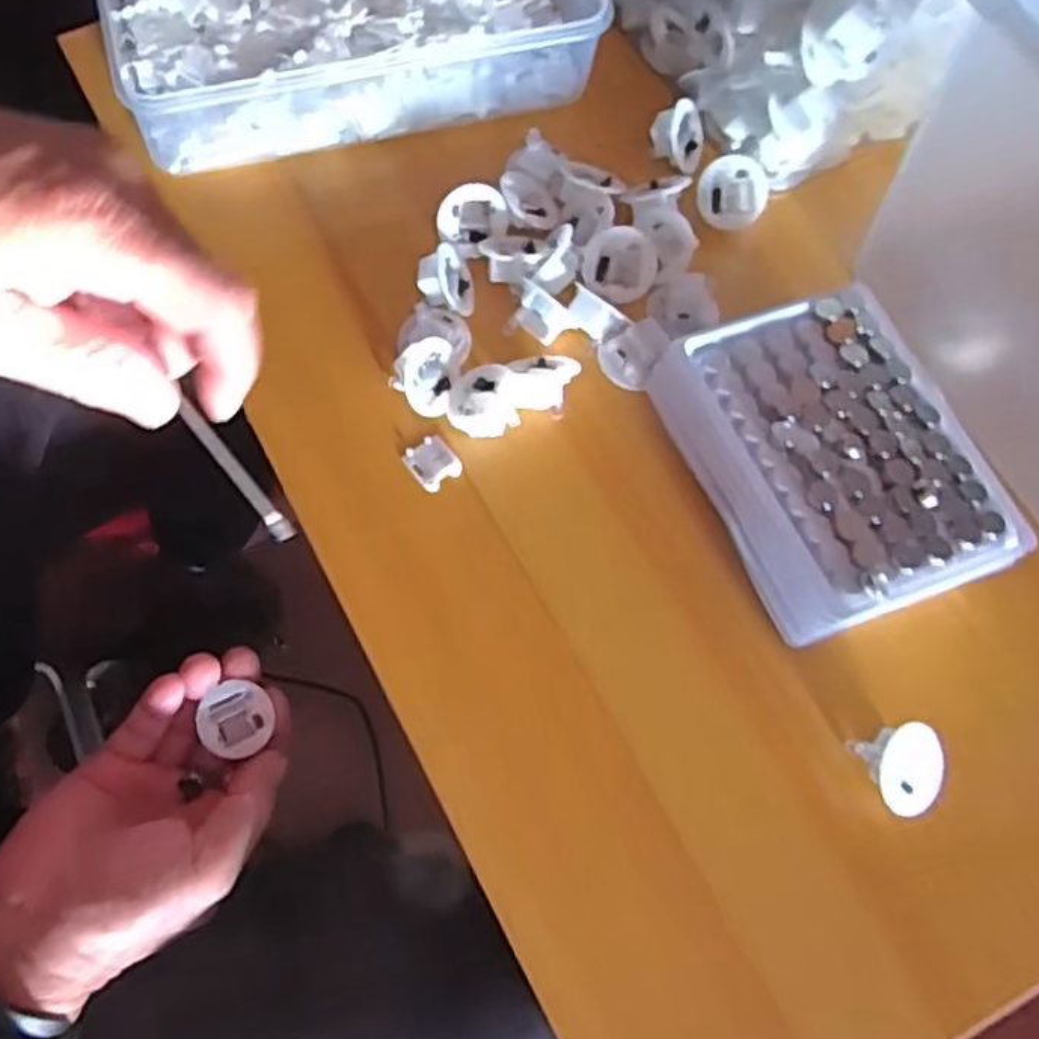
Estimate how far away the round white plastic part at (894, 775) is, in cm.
32.2
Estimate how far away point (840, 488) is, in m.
0.336
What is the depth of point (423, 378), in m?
0.369
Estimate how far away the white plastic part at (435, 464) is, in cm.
37.7
